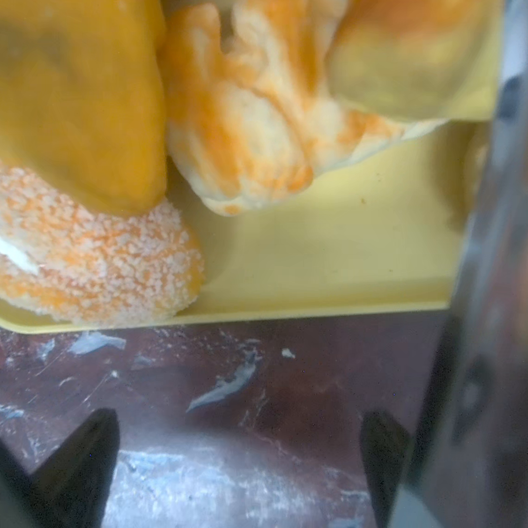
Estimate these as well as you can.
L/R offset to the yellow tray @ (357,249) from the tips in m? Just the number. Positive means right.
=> +0.049
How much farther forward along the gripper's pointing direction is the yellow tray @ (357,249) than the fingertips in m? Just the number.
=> 0.053
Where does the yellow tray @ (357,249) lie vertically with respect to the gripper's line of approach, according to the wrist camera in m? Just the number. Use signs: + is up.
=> +0.029
